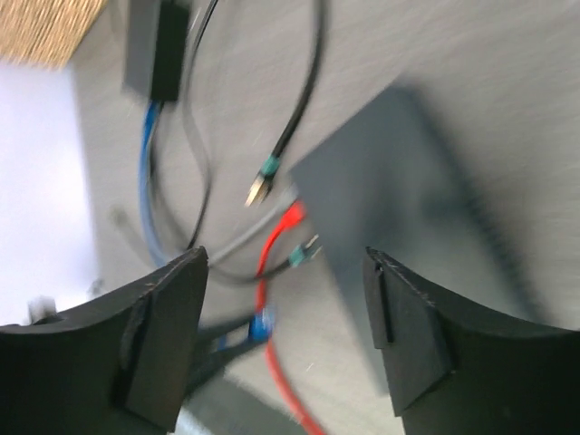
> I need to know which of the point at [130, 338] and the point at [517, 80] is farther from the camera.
the point at [517, 80]
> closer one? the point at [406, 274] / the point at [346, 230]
the point at [406, 274]
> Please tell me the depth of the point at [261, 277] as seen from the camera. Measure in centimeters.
30.8 cm
